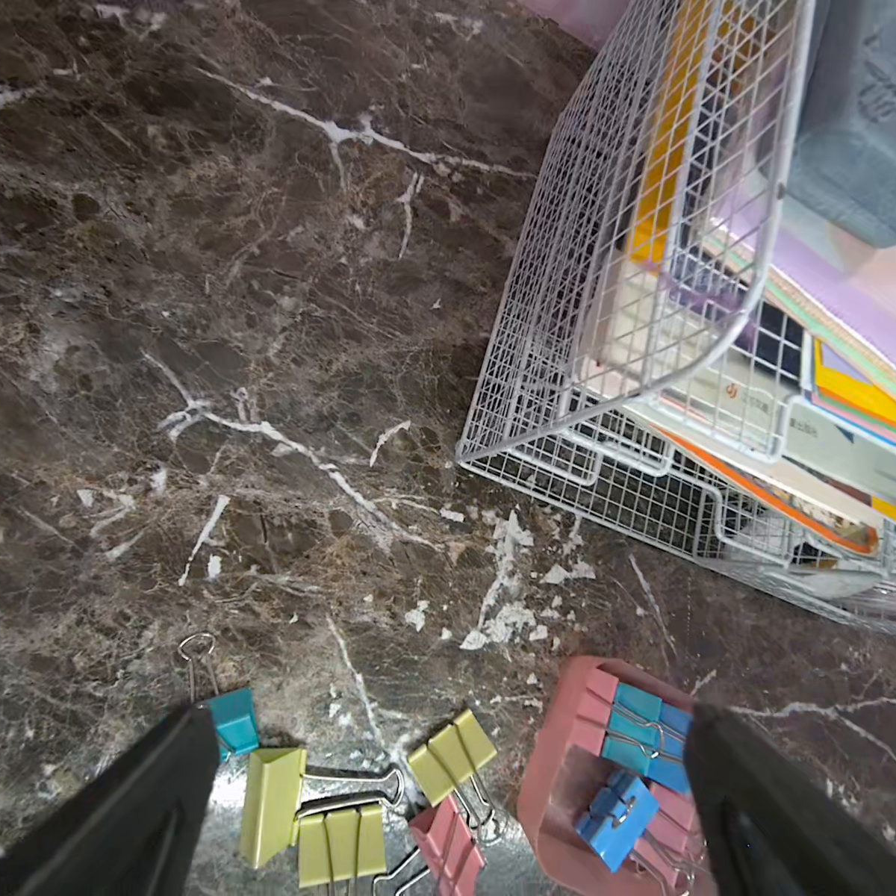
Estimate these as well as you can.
**Question:** What distance along the pointing axis separates the jaws from the storage box located at (554, 746)? Reply in plain English.
**Answer:** Close to 15.3 centimetres.

**Question:** Which way, and how far, should the hand shift sideways to be centered on the storage box located at (554, 746)? Reply in plain English.
**Answer:** For the storage box located at (554, 746): 7.0 centimetres to the right.

**Question:** Please tell me how far I should go up or down in the gripper's frame to center on the storage box located at (554, 746). Reply in plain English.
**Answer:** Nudge it 23.2 centimetres down.

